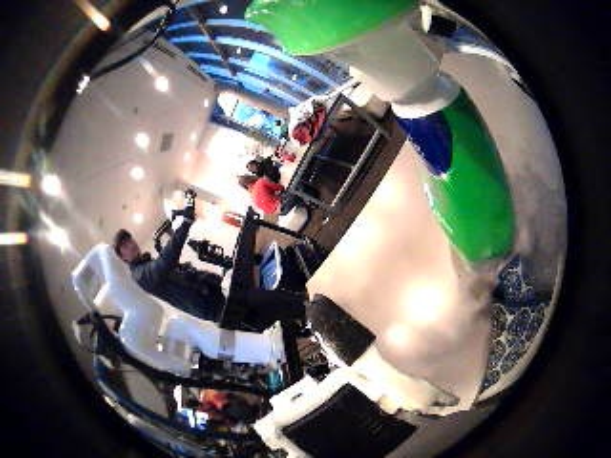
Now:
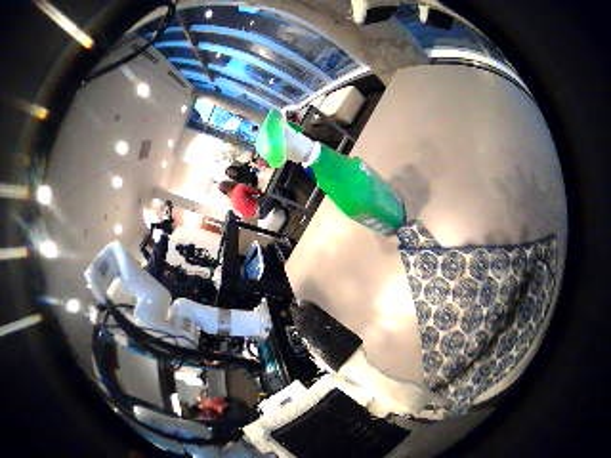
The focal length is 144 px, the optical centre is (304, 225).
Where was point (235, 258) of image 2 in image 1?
[250, 262]
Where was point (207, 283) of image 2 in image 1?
[217, 286]
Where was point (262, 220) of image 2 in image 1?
[283, 217]
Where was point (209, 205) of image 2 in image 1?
[230, 198]
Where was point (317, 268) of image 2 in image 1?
[355, 299]
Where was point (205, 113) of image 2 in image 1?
[228, 108]
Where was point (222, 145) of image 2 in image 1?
[245, 140]
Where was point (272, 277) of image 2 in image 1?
[289, 284]
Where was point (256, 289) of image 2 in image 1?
[271, 296]
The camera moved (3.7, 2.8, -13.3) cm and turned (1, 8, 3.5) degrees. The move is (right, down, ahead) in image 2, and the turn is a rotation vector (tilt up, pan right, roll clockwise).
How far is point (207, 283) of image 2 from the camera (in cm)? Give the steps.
Match in image 1: (217, 286)
Lens distortion: too large to triangulate
Depth ≈ 92.5 cm
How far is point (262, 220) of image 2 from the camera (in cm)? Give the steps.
Match in image 1: (283, 217)
Lens distortion: small
Corrected for the turn = (283, 217) rotated by (-1, -8, -3.5) degrees = (262, 221)
Disparity in y = 221 - 220 = 1 px, too small to triangulate
Depth ≈ 220.9 cm
